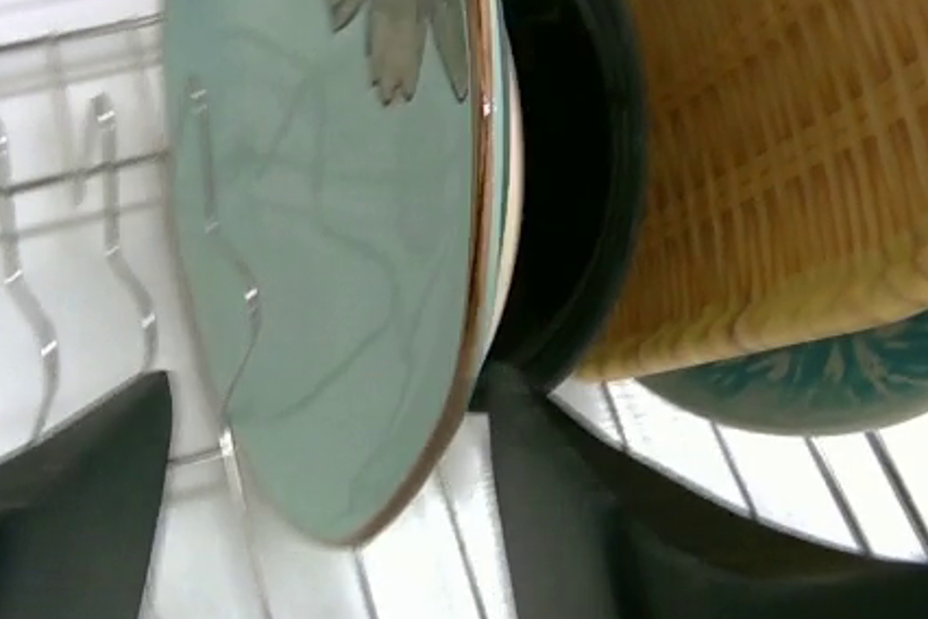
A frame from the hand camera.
Q1. What is the forward (approach-axis) distance from the jaw tips to the plate at (334, 53) in inches? Leave out the unit.
A1. 3.0

Q2. Is the plate at (334, 53) on the gripper's line, within 1.3 inches? Return a boolean.
A2. True

